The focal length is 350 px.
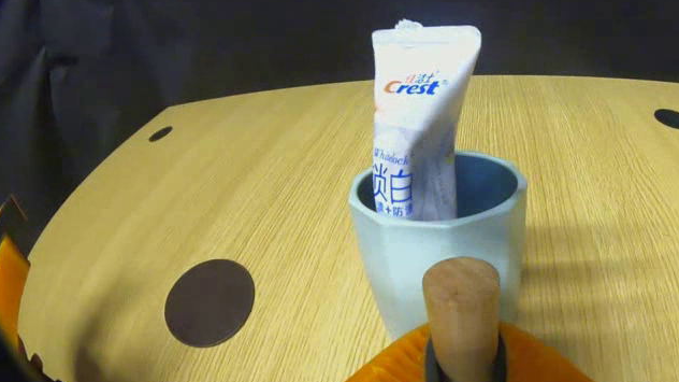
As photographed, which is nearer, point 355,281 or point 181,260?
point 355,281

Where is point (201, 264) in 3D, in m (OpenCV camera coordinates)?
(-0.130, 0.073, 0.288)

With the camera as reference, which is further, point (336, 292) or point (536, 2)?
point (536, 2)

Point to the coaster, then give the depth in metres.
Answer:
[208, 302], 0.250 metres

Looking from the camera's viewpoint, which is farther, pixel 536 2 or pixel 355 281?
pixel 536 2

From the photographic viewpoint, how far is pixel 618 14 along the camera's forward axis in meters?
0.287

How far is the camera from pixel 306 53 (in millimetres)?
536

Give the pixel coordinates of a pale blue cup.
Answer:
[437, 252]

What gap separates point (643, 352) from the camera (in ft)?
0.381

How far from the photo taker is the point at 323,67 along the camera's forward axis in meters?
0.545

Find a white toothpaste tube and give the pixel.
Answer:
(419, 123)

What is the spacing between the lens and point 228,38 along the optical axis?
0.563 m

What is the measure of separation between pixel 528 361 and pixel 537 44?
0.472 m

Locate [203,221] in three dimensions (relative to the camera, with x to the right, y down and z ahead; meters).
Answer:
(-0.145, 0.035, 0.339)

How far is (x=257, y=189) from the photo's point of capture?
35.4 cm

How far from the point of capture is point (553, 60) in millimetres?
392

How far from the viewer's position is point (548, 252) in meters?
0.196

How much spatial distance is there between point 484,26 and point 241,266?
44.2 cm

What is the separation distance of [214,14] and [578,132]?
2.047 ft

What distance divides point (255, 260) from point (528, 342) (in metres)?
0.221
